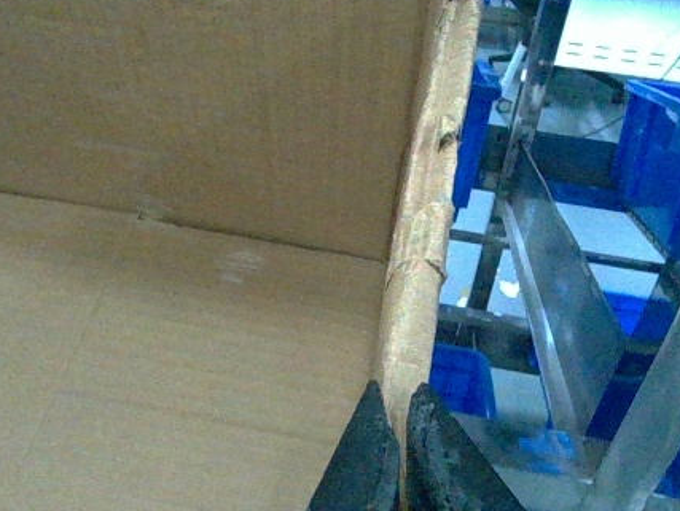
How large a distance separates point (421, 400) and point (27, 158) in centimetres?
31.0

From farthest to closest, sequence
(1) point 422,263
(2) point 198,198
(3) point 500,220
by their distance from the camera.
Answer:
(3) point 500,220 → (2) point 198,198 → (1) point 422,263

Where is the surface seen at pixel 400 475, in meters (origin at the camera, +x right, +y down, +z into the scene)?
(0.008, 0.031, 0.089)

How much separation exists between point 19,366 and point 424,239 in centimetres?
24.5

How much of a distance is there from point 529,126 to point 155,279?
2.782 ft

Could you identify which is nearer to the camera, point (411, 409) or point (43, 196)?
point (411, 409)

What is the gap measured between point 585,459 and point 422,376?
0.371m

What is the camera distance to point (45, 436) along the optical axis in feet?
0.902

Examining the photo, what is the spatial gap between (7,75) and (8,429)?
0.522 feet

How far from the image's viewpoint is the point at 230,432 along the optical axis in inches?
11.08

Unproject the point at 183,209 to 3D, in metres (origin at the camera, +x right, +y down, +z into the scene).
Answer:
(-0.084, -0.025, 0.342)

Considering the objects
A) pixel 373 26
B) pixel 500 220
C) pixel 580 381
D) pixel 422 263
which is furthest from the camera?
pixel 500 220

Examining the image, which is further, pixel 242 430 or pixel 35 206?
pixel 35 206

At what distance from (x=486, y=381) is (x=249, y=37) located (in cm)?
73.8

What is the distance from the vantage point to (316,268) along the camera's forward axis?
0.338m

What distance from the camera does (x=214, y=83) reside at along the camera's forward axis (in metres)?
0.272

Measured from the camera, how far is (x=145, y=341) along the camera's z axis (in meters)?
0.307

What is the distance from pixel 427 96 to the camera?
0.492ft

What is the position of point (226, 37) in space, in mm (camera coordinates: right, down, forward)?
(-45, -86, 253)

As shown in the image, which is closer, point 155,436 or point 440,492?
point 440,492

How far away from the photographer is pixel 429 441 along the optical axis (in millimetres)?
84

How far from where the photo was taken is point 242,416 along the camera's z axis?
0.286 m

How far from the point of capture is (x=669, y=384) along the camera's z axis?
1.160 feet
